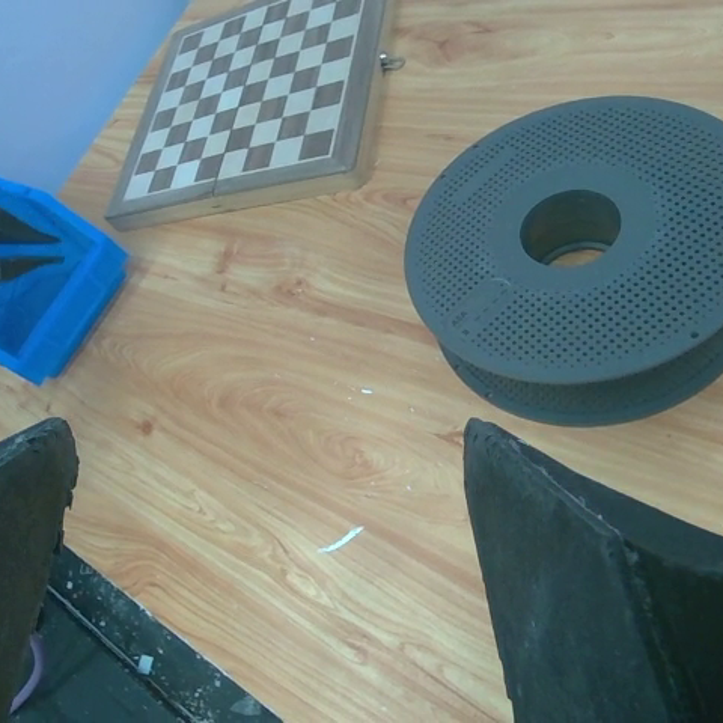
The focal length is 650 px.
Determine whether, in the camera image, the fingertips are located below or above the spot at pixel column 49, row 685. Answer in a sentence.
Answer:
In the camera image, the fingertips are above the spot at pixel column 49, row 685.
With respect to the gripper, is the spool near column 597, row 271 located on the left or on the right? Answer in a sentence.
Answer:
To bring the tool in line with the spool near column 597, row 271, nudge it right.
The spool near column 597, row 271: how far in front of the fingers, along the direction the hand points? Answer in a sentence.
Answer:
In the pointing direction, the distance still to close between the jaws and the spool near column 597, row 271 is 180 millimeters.
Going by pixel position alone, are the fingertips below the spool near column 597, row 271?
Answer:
Yes.
